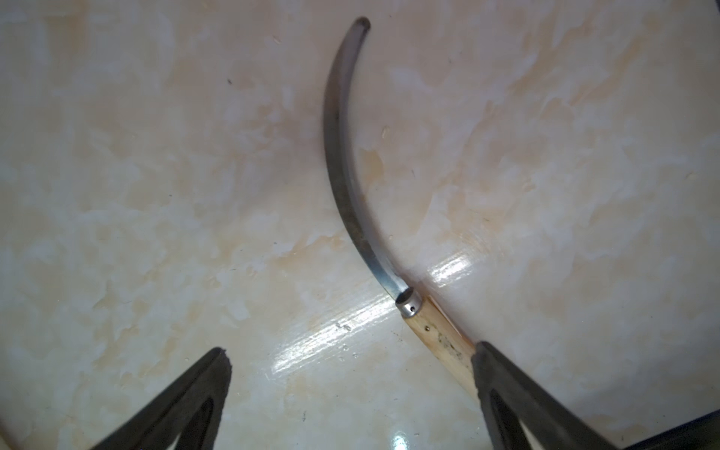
Question: How far must the fingertips go to be at the grey-bladed small sickle at (338, 149) in centimetres? Tell me briefly.
Answer: Approximately 11.4 cm.

